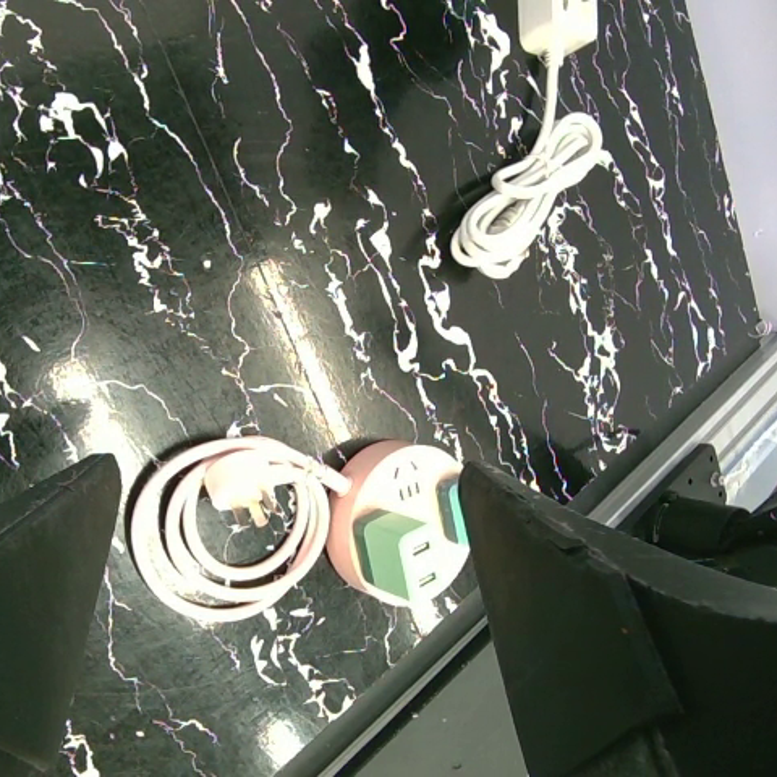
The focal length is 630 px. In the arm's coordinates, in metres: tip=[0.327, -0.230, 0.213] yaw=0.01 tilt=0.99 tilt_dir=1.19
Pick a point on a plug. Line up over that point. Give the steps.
Plug: at (557, 28)
Where the gripper would land: (97, 435)
Offset right in the picture ≈ 0.306 m
Offset up in the picture ≈ 0.288 m
Picture right, in the arm's axes = (cos(yaw), sin(yaw)) = (cos(0.01), sin(0.01)) = (1.000, 0.010)
Picture up, in the arm's axes = (-sin(yaw), cos(yaw)) = (-0.010, 1.000)
Move = offset right * picture right + offset up * picture up = 0.306 * (1.000, 0.010) + 0.288 * (-0.010, 1.000) = (0.303, 0.291) m
Goal = tip + move = (0.327, -0.230) + (0.303, 0.291) = (0.630, 0.061) m
Distance to move = sqrt(0.303^2 + 0.291^2) = 0.420 m
Already lined up (within 0.02 m)? 0.420 >= 0.02, so no
